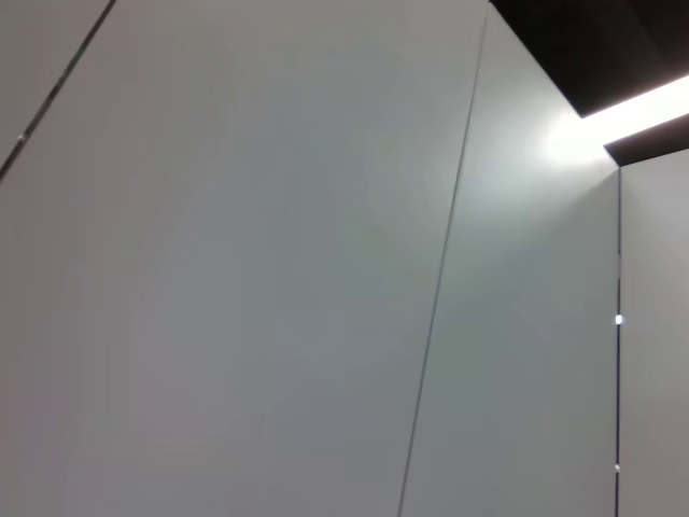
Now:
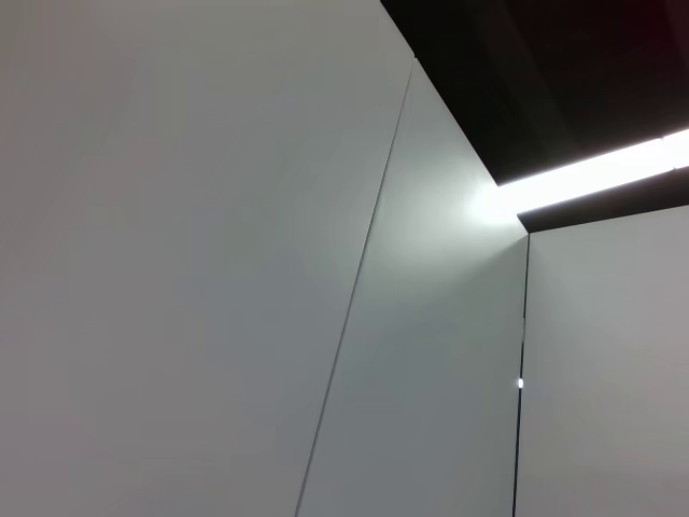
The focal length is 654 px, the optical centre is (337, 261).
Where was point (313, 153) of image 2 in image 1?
[396, 111]
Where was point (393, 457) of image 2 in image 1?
[494, 397]
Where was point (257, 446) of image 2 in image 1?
[368, 391]
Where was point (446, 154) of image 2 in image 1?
[526, 93]
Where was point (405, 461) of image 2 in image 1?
[506, 400]
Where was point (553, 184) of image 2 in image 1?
[643, 110]
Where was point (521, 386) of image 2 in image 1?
[620, 322]
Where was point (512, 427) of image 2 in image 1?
[612, 362]
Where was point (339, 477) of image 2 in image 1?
[445, 417]
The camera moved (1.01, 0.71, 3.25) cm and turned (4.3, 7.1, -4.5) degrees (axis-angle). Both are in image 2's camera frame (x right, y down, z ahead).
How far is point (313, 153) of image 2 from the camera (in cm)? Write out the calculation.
Same point in image 1: (396, 111)
Lens distortion: small
With the camera's turn undone = (396, 111) rotated by (-4.3, -7.1, 4.5) degrees = (324, 164)
Parallax in x = 324 - 313 = 11 px
Pixels from centre = 324 - 337 = -13 px
Depth = (focal length * move right - pixels from centre * move ahead) / parallax = (654 * 1.01 - (-13) * 3.25) / 11 = (660.54 - (-42.25)) / 11 = 702.79 / 11 = 63.9 cm
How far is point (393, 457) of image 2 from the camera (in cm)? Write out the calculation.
Same point in image 1: (494, 397)
Lens distortion: small
With the camera's turn undone = (494, 397) rotated by (-4.3, -7.1, 4.5) degrees = (400, 455)
Parallax in x = 400 - 393 = 7 px, too small to triangulate
Depth by eye ~ 67.5 cm
